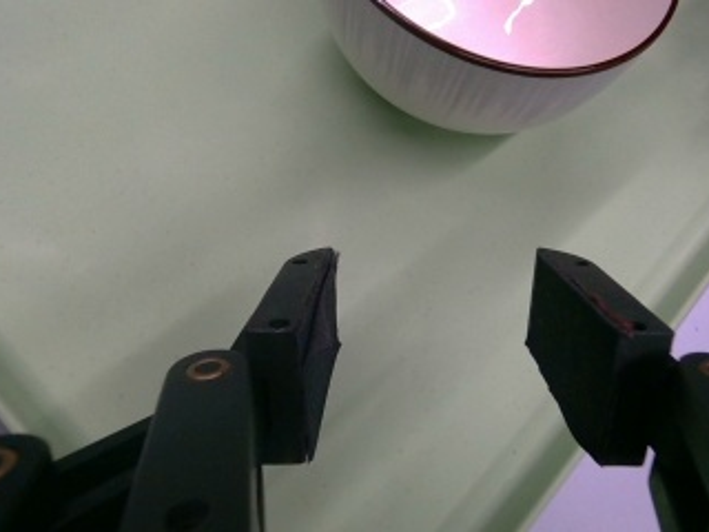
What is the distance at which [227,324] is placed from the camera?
0.153 m

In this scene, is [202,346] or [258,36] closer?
[202,346]

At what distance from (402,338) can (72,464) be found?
4.24 inches

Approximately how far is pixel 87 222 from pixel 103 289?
23 mm

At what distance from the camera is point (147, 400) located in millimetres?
143

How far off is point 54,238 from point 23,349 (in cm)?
3.4

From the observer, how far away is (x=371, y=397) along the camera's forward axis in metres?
0.152

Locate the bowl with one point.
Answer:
(495, 56)

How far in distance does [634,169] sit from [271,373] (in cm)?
18.8

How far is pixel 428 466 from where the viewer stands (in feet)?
0.484

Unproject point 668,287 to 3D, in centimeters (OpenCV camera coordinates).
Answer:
(12.4, 0.8, 18.0)

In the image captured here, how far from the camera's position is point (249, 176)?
0.170m

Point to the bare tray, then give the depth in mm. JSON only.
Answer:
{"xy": [140, 167], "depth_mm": 165}

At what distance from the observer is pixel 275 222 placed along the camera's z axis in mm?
166

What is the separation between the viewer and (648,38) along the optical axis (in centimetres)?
12.8

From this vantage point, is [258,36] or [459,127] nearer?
[459,127]

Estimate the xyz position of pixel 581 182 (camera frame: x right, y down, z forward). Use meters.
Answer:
(0.093, -0.034, 0.190)

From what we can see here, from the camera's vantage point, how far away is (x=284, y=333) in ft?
0.243

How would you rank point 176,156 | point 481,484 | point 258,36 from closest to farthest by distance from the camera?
1. point 481,484
2. point 176,156
3. point 258,36
